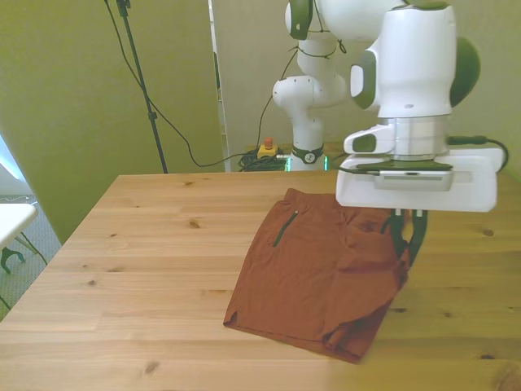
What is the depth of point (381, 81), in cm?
40.7
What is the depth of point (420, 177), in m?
0.421
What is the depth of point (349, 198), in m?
0.463
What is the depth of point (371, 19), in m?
0.573
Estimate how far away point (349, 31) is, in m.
0.602
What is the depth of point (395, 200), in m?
0.439
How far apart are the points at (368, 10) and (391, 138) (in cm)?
30.5
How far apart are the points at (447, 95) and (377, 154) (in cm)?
10.1
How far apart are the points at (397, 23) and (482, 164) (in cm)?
19.6
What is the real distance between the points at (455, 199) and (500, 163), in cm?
6.5
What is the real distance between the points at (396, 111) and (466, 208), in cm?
15.5
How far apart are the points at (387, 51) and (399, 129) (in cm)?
9.3
